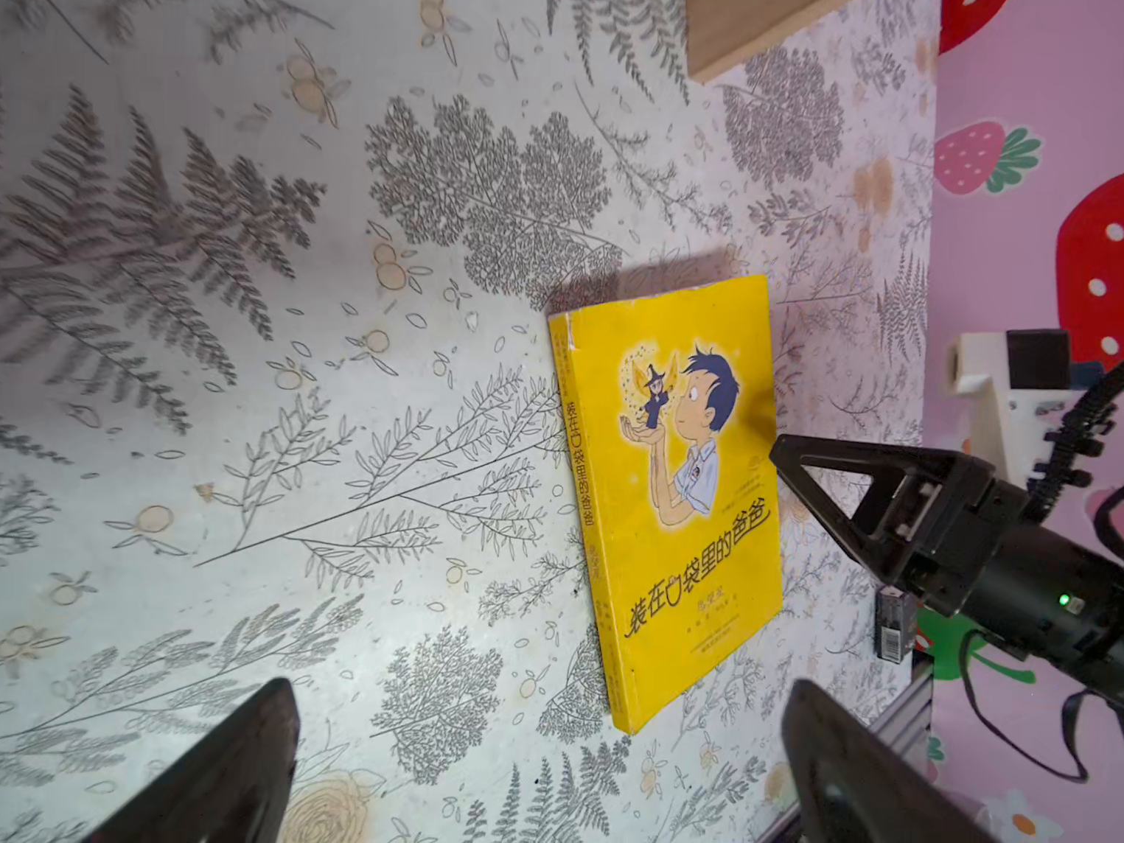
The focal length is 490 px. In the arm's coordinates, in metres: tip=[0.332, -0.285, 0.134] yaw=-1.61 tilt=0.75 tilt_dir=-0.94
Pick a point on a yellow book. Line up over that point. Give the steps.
Yellow book: pixel (664, 362)
Spot straight below the gripper: (365, 551)
Offset right in the image: about 0.145 m
Offset up in the image: about 0.072 m
Image right, in the arm's axes = (cos(yaw), sin(yaw)) = (cos(-1.61), sin(-1.61)) = (-0.039, -0.999)
Image up, in the arm's axes = (-sin(yaw), cos(yaw)) = (0.999, -0.039)
Move = offset right * image right + offset up * image up = 0.145 * (-0.039, -0.999) + 0.072 * (0.999, -0.039) = (0.066, -0.148) m
Target = tip + move = (0.332, -0.285) + (0.066, -0.148) = (0.398, -0.433) m
Distance to move = sqrt(0.066^2 + (-0.148)^2) = 0.162 m
Lined up already (within 0.02 m)? 0.162 >= 0.02, so no
